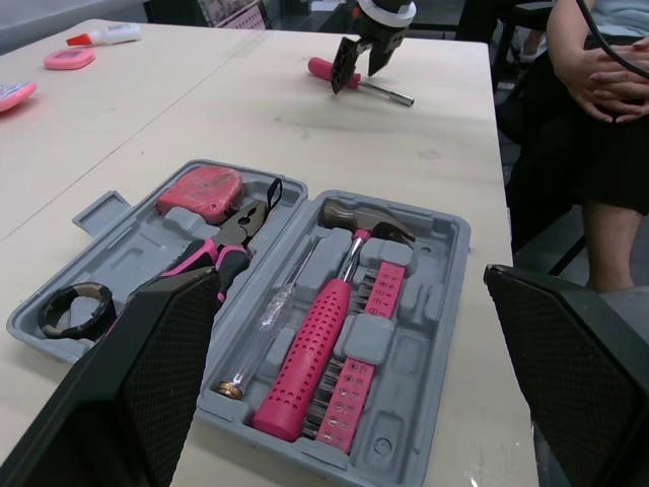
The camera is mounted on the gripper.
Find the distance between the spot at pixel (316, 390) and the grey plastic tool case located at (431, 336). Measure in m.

Around 0.074 m

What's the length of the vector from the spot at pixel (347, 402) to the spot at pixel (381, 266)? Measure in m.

Around 0.099 m

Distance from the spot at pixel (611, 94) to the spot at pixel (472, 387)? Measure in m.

Around 0.763 m

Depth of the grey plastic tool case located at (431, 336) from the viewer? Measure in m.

Around 0.231 m

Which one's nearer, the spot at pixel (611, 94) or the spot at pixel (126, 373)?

The spot at pixel (126, 373)

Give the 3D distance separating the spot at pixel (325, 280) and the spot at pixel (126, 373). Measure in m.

Around 0.205 m

